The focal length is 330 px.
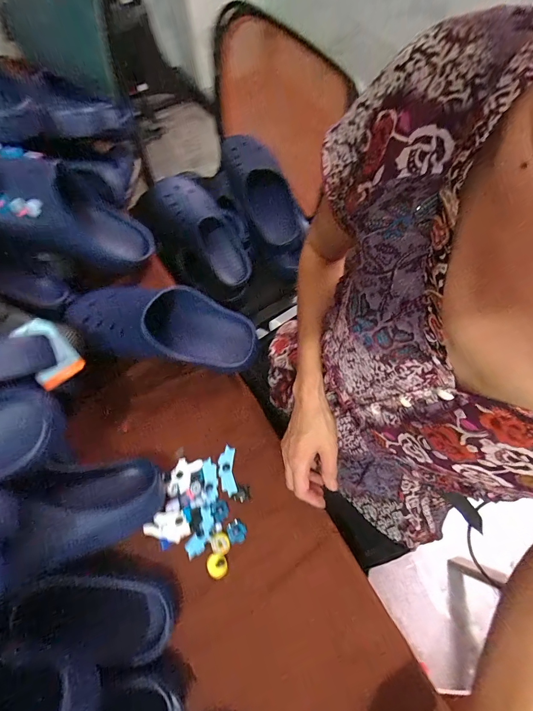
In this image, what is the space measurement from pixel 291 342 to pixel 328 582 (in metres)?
0.364

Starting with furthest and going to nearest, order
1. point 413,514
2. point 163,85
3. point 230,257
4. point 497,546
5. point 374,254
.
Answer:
point 163,85 → point 497,546 → point 230,257 → point 413,514 → point 374,254

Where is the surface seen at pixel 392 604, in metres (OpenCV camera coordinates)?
(0.363, 0.719, 0.963)

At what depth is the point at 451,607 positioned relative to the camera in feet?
3.071

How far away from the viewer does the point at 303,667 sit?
0.392 metres

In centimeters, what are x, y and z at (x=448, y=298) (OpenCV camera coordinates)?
(11.5, -3.6, 21.1)

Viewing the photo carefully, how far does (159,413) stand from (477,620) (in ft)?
3.645

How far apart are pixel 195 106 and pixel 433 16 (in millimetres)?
1255

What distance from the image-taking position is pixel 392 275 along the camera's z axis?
0.241 metres

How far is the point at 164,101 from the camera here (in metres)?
1.799

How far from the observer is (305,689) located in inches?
15.10

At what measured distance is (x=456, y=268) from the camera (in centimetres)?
20.3

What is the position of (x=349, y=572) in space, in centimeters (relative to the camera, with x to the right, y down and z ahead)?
(10.5, 27.5, 42.3)

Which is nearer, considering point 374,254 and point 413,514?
point 374,254

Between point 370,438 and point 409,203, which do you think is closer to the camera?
point 409,203

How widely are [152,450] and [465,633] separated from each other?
1.090m

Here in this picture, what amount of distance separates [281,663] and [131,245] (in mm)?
641

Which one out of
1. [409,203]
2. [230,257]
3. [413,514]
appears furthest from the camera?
[230,257]

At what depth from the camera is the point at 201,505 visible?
44.8 cm

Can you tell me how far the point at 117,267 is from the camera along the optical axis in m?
0.589

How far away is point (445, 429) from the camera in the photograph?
0.265 m

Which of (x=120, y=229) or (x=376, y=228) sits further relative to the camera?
(x=120, y=229)

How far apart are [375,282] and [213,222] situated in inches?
22.42
